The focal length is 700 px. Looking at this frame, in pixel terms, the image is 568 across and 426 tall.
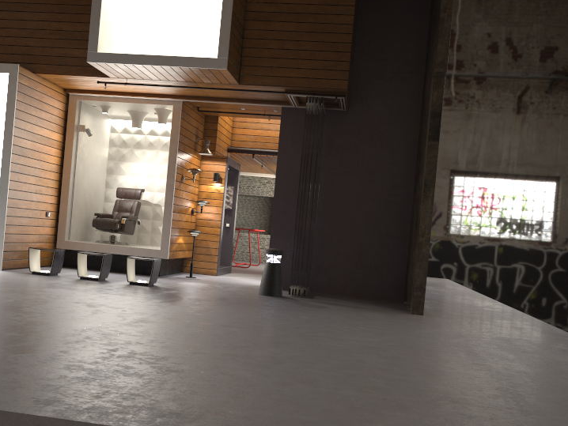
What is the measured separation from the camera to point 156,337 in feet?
18.1

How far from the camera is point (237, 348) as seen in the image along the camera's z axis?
538 cm

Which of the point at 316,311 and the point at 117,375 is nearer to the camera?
the point at 117,375

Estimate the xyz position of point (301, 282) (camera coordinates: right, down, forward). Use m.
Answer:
(0.27, 1.06, 10.62)

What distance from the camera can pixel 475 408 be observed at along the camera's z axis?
4094 mm

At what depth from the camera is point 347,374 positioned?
4.75 m

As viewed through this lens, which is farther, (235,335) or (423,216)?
(423,216)

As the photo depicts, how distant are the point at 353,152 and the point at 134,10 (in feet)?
13.6

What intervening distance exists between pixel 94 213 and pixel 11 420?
10.1 metres

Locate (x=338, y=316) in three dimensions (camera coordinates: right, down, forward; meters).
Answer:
(0.64, 1.23, 8.29)

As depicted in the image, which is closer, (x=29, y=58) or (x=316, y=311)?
(x=316, y=311)

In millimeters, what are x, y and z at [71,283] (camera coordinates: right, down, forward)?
(-2863, 948, 9289)

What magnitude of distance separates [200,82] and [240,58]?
2.29 ft

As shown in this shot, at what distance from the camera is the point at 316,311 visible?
8679mm

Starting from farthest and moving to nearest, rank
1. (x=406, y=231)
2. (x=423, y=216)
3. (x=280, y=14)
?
1. (x=406, y=231)
2. (x=280, y=14)
3. (x=423, y=216)

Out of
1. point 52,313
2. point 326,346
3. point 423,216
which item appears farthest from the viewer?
point 423,216

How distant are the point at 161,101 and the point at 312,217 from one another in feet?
11.2

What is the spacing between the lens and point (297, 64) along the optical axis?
407 inches

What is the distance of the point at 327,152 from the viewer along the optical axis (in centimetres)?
1164

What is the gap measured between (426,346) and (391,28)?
6.67 metres

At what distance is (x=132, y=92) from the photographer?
462 inches

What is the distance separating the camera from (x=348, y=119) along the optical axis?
11.6 m

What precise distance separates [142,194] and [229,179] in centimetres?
225
